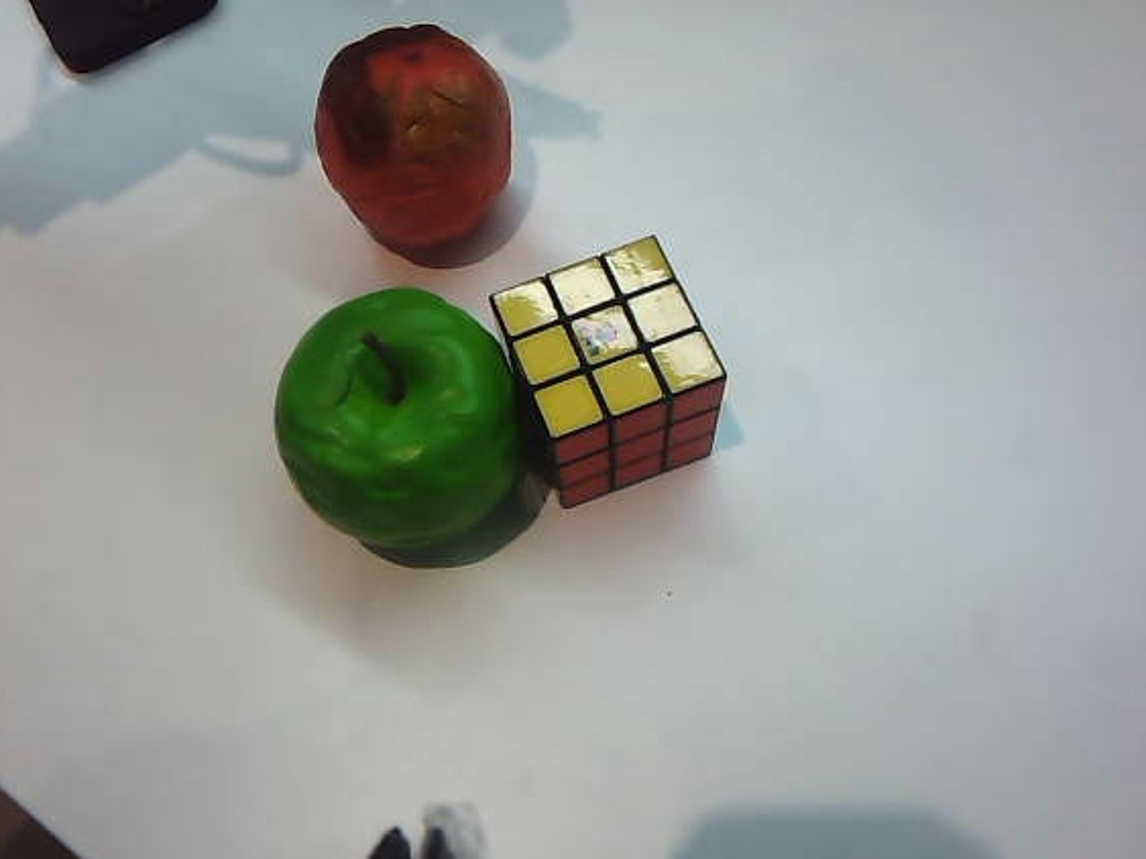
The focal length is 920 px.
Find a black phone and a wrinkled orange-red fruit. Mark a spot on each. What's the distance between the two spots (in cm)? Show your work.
Black phone: at (90, 31), depth ≈ 42.7 cm
Wrinkled orange-red fruit: at (416, 121), depth ≈ 31.6 cm
Offset across the image ≈ 18.1 cm
Depth offset = 42.7 - 31.6 = 11.1 cm
Distance = sqrt(offset across the image^2 + depth offset^2) = sqrt(18.1^2 + 11.1^2) = 21.2 cm
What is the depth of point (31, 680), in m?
0.324
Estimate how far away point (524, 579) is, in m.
0.318
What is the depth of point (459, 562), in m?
0.323
